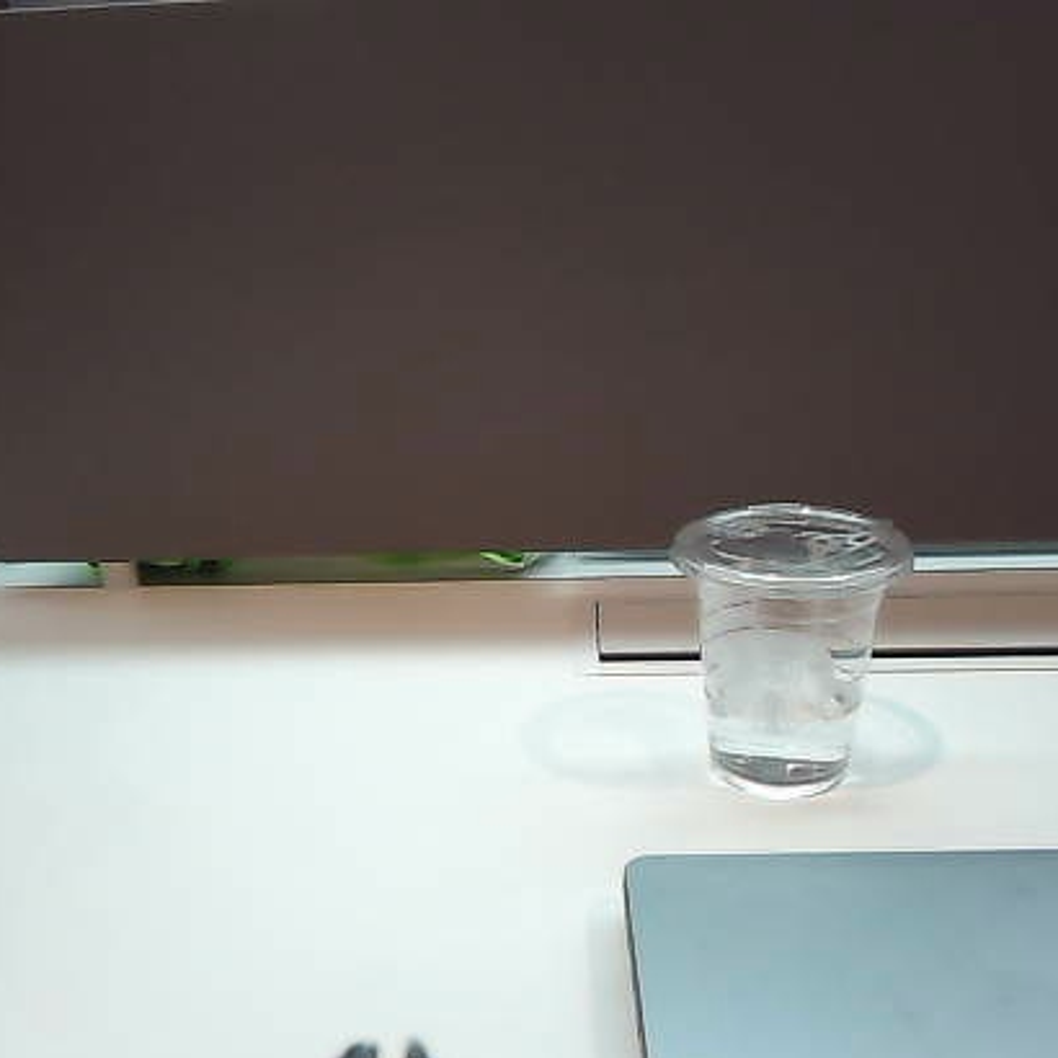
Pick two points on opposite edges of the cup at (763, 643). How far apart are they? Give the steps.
Real span ≈ 12.2 cm
Endpoints: (722, 778), (806, 507)
Apparent span = √((806 − 722)² + (778 − 507)²) = 284 px
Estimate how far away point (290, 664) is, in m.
0.64
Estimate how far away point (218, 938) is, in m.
0.42
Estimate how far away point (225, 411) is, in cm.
71.6
